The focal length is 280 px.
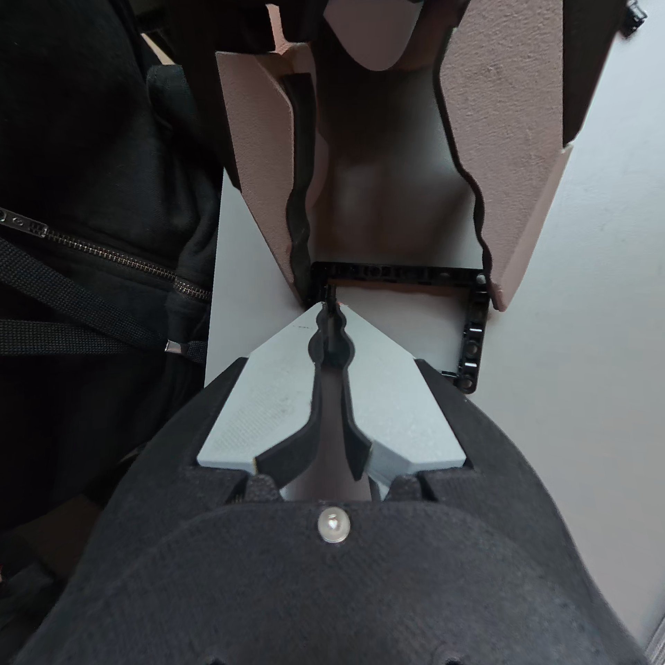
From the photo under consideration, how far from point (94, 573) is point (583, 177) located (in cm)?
19.3

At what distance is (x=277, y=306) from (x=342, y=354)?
0.169ft

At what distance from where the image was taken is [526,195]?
3.23 inches

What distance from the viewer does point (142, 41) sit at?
0.176 metres

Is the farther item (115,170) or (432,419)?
(115,170)

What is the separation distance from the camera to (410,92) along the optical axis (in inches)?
5.53

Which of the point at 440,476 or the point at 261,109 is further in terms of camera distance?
the point at 261,109

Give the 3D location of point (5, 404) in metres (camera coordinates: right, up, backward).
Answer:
(-0.163, -0.036, -0.139)

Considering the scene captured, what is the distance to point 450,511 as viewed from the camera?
0.052 m

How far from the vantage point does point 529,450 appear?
0.125m

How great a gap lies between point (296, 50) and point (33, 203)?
0.498 ft

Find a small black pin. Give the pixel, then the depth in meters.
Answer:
[330,293], 0.150 meters

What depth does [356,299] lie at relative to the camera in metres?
0.152

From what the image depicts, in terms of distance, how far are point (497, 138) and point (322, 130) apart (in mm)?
114

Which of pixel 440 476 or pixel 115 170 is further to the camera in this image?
pixel 115 170

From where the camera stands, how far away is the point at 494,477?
0.062 m

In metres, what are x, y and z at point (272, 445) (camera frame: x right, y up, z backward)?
(-0.014, -0.027, -0.067)

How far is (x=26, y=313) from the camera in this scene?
0.132 m
